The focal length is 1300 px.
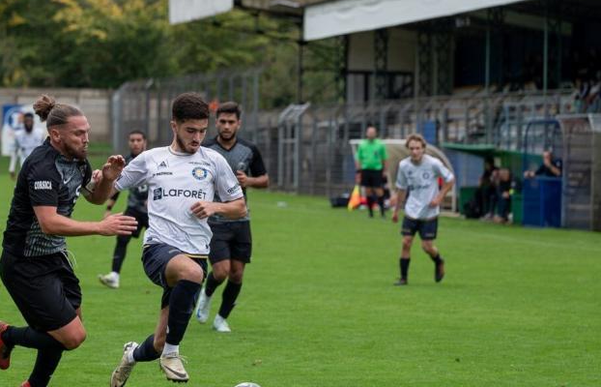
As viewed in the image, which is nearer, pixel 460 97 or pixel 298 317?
pixel 298 317

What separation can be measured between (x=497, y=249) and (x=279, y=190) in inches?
818

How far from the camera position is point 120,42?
67846 mm

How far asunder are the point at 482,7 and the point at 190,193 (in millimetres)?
27060

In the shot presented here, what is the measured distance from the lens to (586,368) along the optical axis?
1038 centimetres

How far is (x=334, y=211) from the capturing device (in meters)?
33.5

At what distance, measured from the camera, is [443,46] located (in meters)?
46.0

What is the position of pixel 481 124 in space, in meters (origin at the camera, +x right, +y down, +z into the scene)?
(4.66, -1.78, 33.59)

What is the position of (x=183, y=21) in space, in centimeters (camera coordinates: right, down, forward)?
(-431, -630, 4797)

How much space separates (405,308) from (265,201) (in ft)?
76.4

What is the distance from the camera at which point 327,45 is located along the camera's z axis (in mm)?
56039

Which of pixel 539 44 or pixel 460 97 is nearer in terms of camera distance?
pixel 460 97

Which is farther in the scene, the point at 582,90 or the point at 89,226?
the point at 582,90

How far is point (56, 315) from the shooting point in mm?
7990

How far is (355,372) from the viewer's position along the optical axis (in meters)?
10.0

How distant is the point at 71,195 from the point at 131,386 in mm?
1809

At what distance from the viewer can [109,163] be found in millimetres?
8171

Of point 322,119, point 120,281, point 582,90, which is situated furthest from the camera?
point 322,119

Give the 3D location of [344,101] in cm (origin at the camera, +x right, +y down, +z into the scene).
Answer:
(160, -336, 4755)

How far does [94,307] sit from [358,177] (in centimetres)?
1766

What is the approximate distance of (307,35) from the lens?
145 ft

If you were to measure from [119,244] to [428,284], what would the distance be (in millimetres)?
4054

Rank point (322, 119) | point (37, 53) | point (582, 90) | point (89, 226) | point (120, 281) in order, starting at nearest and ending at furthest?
1. point (89, 226)
2. point (120, 281)
3. point (582, 90)
4. point (322, 119)
5. point (37, 53)
